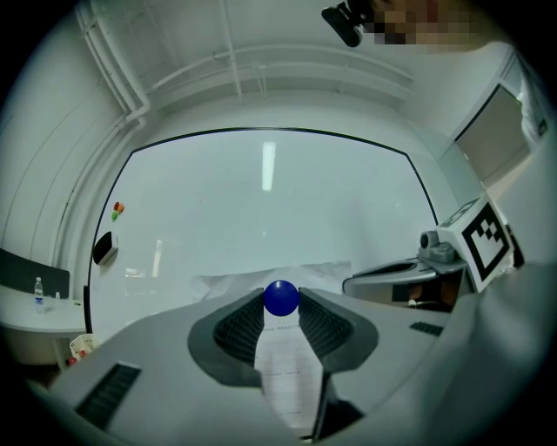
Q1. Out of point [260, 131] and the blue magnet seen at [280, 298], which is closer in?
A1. The blue magnet seen at [280, 298] is nearer the lens.

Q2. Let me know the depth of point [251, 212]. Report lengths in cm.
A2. 26.4 centimeters, roughly.

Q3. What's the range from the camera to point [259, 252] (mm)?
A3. Depth: 240 millimeters.

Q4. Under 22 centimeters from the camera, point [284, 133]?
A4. nope

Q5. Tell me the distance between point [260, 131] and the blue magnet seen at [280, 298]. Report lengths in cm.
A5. Estimated: 42.4 centimeters.

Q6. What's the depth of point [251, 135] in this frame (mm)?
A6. It's about 340 millimeters away.

